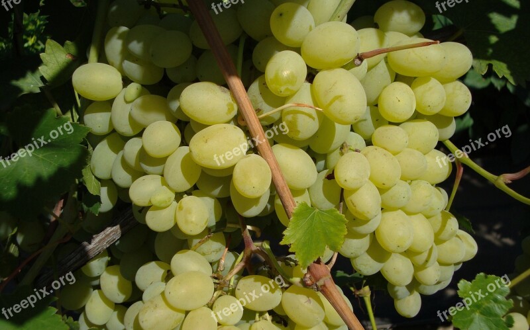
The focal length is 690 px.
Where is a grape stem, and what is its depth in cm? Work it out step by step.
Position in the image: (389, 50)
Endpoints: (353, 59), (438, 41)
Size in pixels = sqrt((438 - 353)^2 + (59 - 41)^2) = 87 px
Physical size ≈ 4.3 cm
Distance = focal length * physical size / size in pixels = 690 * 4.3 / 87 = 34.1 cm
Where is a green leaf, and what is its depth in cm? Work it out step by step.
Position in the image: (314, 233)
Endpoints: (280, 243), (344, 216)
Size in pixels = sqrt((344 - 280)^2 + (243 - 216)^2) = 69 px
Physical size ≈ 3.2 cm
Distance = focal length * physical size / size in pixels = 690 * 3.2 / 69 = 32.0 cm
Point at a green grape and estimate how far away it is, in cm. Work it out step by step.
Position in the image: (218, 146)
Endpoints: (191, 151), (246, 141)
Size in pixels = sqrt((246 - 191)^2 + (151 - 141)^2) = 56 px
Physical size ≈ 2.6 cm
Distance = focal length * physical size / size in pixels = 690 * 2.6 / 56 = 32.0 cm
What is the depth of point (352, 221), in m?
0.353
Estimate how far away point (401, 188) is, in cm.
35.8
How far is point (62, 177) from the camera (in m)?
0.358
